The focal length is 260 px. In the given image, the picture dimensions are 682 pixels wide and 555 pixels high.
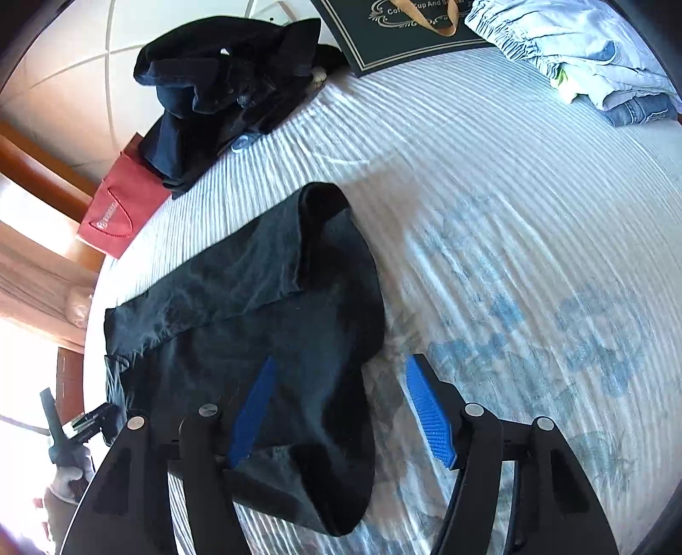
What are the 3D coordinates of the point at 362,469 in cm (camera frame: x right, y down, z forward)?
(1.4, 10.7, 12.9)

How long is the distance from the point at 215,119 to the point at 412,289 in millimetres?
358

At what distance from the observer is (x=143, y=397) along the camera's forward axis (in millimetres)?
232

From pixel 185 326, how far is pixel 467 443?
0.258 meters

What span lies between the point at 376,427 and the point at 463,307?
0.289 ft

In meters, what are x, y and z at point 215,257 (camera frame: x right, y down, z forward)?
(-0.125, -0.033, 0.244)

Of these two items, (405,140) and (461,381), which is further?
(405,140)

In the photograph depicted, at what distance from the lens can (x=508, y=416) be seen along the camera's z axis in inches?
4.32

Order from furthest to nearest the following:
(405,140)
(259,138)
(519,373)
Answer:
(259,138) > (405,140) > (519,373)

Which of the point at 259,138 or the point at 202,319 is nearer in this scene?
the point at 202,319

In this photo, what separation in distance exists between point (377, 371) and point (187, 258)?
277mm

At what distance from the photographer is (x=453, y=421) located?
0.228 feet

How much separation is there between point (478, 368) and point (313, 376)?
10.1cm

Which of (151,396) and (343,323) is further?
(151,396)

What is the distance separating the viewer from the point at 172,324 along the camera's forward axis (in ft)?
0.787

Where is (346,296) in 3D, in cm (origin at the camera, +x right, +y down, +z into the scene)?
(0.4, 0.4, 16.8)

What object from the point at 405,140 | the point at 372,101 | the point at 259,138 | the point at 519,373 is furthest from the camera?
the point at 259,138

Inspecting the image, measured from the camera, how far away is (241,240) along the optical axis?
23.4 cm

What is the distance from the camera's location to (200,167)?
33.8 cm

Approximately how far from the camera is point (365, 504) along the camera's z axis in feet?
0.398

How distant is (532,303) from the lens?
0.123 m

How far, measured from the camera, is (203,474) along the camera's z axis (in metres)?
0.046
